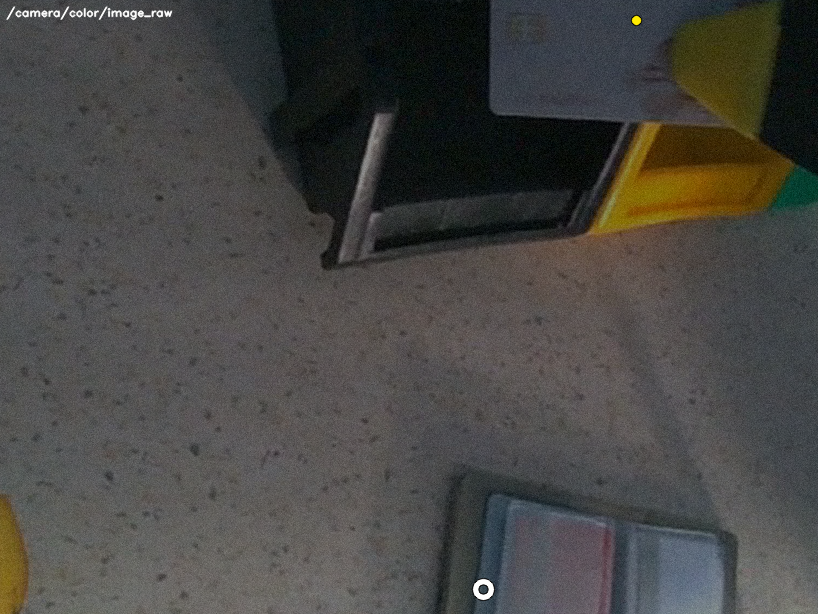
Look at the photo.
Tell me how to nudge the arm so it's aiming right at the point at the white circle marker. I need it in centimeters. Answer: 1.6 cm right / 18.6 cm down.
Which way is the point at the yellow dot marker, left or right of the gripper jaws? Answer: Right.
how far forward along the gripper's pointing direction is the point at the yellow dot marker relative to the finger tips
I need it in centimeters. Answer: ~17.5 cm.
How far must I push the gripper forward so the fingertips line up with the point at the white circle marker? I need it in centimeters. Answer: ~15.3 cm.
